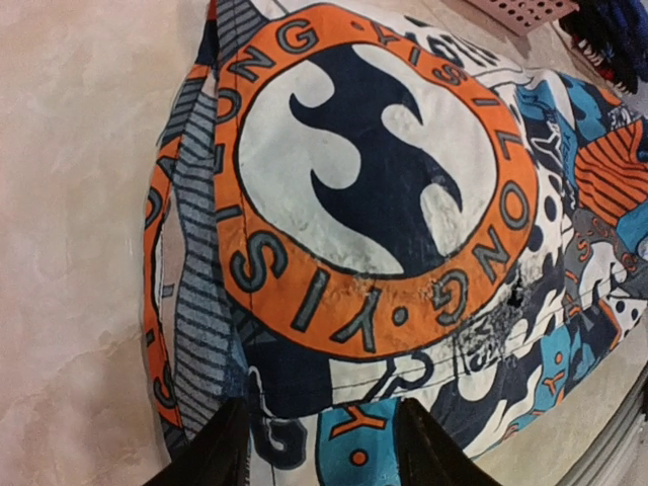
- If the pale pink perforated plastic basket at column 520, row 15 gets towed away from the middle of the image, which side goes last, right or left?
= left
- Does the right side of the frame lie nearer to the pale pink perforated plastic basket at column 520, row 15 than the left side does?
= yes
